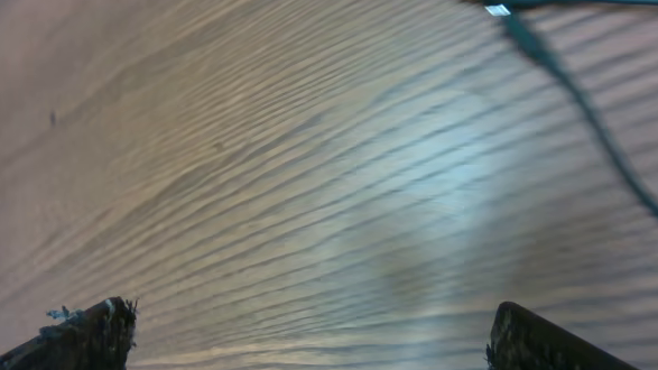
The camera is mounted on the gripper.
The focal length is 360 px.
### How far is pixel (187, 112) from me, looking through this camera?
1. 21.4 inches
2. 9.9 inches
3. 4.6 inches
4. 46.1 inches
2

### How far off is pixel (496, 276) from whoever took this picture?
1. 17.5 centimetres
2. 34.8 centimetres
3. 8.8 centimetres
1

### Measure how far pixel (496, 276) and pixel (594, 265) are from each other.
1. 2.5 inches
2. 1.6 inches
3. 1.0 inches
2

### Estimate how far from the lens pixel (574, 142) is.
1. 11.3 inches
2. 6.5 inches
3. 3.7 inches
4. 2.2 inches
2

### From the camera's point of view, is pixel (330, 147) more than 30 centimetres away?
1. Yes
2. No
2

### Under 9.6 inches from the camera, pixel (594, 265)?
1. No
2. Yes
2

